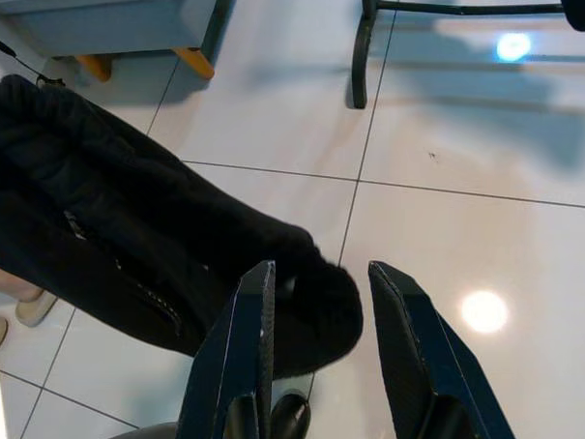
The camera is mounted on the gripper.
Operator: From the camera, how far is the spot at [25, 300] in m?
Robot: 0.922
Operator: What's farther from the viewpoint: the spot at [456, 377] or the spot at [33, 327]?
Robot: spot at [33, 327]
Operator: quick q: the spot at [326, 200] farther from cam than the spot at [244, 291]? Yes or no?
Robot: yes
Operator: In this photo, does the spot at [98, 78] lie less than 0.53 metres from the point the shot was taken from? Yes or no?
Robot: no
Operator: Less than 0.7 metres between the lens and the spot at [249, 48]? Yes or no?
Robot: no
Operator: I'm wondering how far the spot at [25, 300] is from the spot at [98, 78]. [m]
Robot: 0.675
